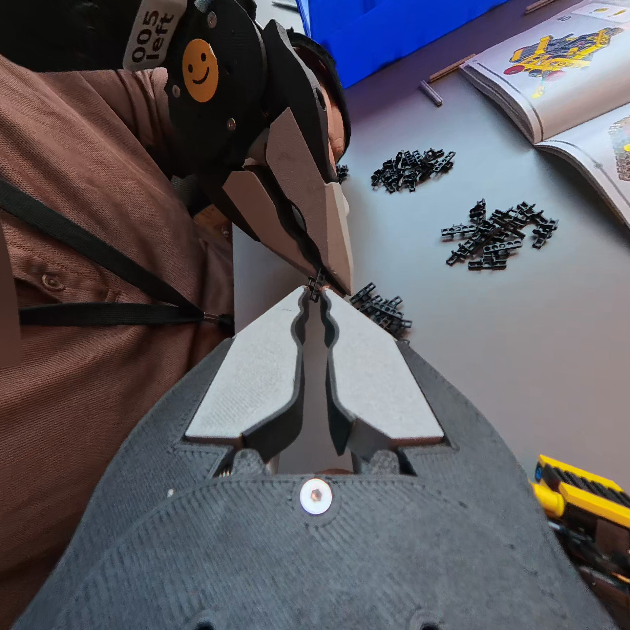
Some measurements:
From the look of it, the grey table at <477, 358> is 154 mm from the camera.
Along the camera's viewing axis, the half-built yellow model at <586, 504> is 87 mm out.
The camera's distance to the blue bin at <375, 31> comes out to 249 mm.
